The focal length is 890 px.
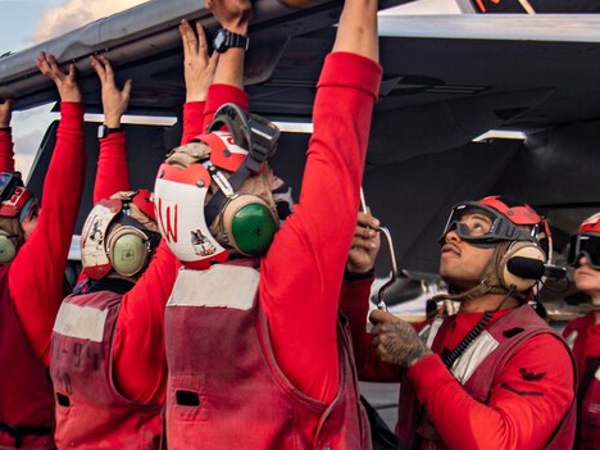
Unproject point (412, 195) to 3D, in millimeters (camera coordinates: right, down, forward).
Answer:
(818, -220, 6583)

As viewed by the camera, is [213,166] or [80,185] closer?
[213,166]

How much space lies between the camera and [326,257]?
1.84 meters

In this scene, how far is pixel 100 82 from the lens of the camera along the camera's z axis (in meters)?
3.94

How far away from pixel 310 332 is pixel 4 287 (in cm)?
204

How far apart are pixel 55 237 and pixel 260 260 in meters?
1.66

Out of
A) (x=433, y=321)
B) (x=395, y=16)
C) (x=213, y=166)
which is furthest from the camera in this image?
(x=395, y=16)

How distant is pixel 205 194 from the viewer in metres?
1.95

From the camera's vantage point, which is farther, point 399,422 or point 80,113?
point 80,113

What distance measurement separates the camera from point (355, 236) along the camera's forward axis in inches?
96.7

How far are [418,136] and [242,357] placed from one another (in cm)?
398

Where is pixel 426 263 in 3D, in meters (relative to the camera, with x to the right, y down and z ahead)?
(0.99, 0.30, 7.12)

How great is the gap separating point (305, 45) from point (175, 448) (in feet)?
8.26

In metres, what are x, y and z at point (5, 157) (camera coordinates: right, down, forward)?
(-1.49, -0.34, 4.41)

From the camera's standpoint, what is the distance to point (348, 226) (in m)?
1.87

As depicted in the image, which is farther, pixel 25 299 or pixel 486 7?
pixel 486 7

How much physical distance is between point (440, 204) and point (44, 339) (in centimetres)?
383

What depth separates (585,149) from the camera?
5970mm

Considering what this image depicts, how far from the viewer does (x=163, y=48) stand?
352 centimetres

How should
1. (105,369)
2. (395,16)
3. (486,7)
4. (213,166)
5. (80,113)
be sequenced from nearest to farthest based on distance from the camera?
(213,166)
(105,369)
(80,113)
(395,16)
(486,7)

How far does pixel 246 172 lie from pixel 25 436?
6.17ft

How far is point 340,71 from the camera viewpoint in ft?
6.66

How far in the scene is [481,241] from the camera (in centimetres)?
258
